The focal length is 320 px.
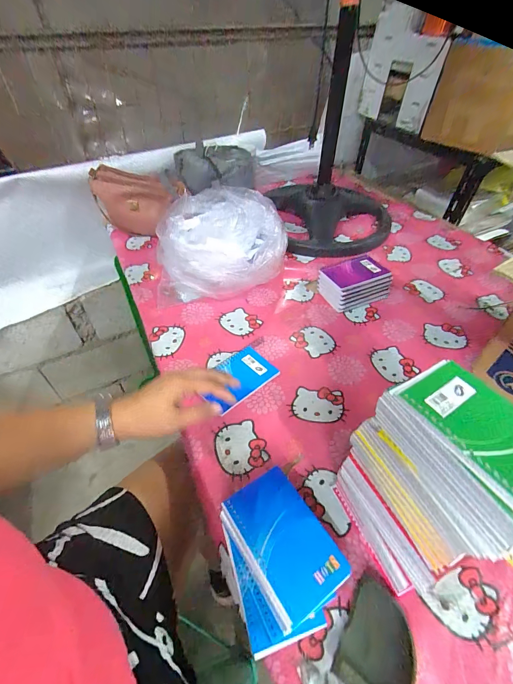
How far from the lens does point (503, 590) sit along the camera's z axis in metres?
0.353

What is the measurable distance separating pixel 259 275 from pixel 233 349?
184 mm

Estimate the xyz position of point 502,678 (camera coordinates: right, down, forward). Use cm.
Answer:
(24.1, 32.9, 30.6)

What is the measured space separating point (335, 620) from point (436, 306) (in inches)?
23.65

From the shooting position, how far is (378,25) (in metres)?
0.924

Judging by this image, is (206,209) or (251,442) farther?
(206,209)

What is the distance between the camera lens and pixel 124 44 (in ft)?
2.642

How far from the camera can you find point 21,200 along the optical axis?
0.819 meters

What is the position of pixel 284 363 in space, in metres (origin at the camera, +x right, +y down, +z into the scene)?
(0.052, 0.040, 0.585)

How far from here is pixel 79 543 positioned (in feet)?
1.327

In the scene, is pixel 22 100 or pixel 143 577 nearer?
pixel 143 577

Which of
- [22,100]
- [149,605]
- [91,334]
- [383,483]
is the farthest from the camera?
[91,334]

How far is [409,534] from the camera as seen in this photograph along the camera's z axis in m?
0.307

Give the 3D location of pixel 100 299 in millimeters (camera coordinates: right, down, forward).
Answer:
(-517, -139, 1087)

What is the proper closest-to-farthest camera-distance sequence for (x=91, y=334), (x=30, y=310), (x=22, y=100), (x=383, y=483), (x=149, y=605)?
1. (x=383, y=483)
2. (x=149, y=605)
3. (x=22, y=100)
4. (x=30, y=310)
5. (x=91, y=334)

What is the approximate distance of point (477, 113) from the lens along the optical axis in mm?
843

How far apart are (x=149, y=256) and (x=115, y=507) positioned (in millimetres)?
603

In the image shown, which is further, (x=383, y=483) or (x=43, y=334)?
(x=43, y=334)

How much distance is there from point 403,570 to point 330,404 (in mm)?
245

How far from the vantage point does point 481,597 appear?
349 mm

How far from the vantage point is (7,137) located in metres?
0.816

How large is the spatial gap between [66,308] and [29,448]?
823mm

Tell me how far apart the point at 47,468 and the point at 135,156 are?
32.57 inches
